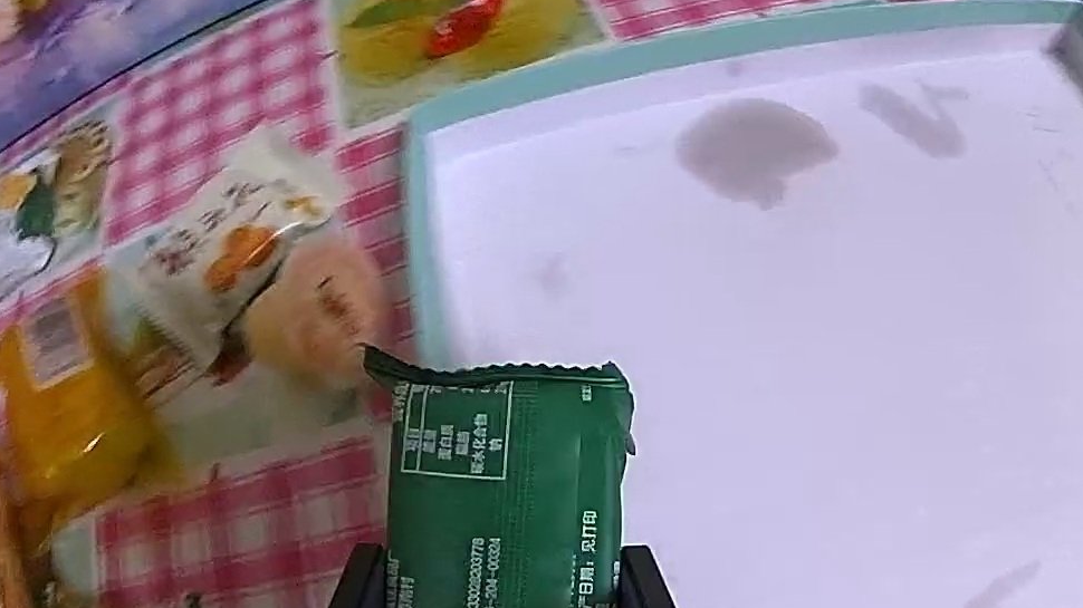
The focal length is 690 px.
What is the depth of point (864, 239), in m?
0.195
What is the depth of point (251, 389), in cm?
23.4
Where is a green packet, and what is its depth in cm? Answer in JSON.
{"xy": [502, 459], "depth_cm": 11.6}
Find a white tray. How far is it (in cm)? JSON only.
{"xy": [937, 317], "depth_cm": 18.0}
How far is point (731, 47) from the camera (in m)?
0.212
